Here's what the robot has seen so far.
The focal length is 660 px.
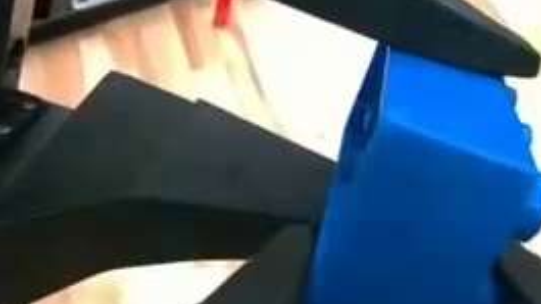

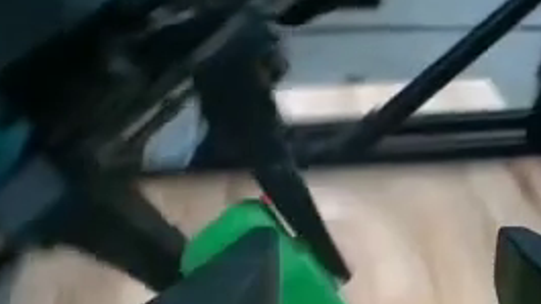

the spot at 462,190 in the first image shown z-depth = 7.3 centimetres
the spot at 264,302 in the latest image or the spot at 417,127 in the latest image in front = the spot at 264,302 in the latest image
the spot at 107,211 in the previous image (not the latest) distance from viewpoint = 10.7 centimetres
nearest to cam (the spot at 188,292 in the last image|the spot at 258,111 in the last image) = the spot at 188,292 in the last image
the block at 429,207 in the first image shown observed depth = 7.5 centimetres
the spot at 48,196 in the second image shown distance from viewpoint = 18.6 centimetres
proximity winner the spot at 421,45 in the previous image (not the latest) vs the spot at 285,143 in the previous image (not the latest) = the spot at 421,45 in the previous image (not the latest)
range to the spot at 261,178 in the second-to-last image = 11.8 centimetres
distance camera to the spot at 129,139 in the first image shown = 12.1 centimetres
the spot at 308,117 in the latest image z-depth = 80.4 centimetres
